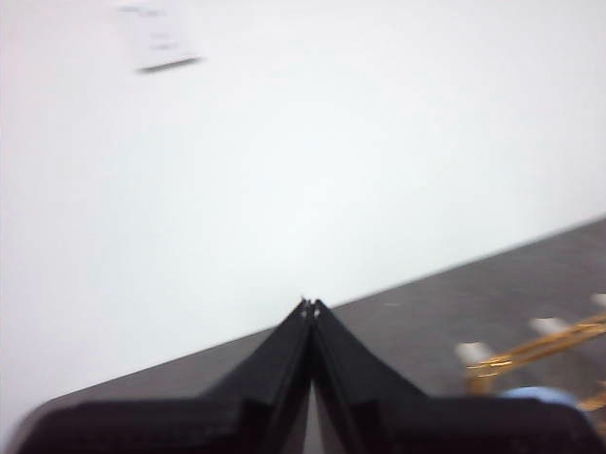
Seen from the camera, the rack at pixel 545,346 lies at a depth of 38.3 cm.
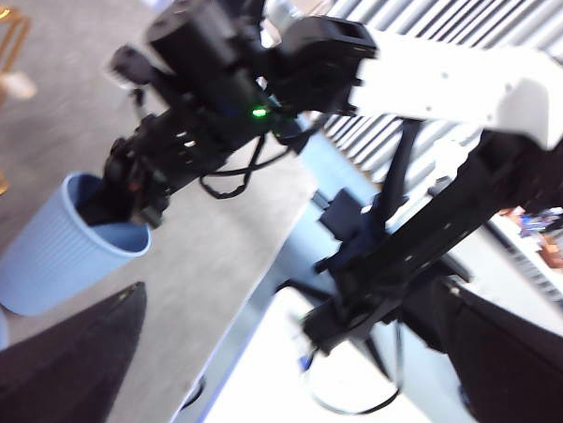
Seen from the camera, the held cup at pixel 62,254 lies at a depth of 33.6 cm.
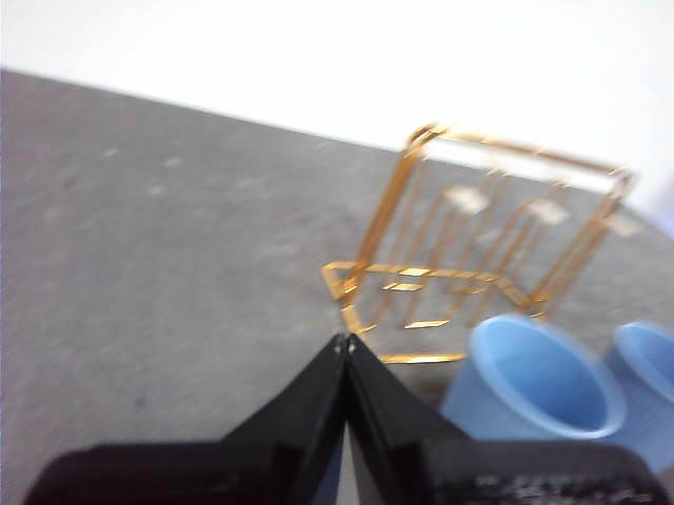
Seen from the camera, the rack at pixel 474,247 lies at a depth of 62.8 cm.
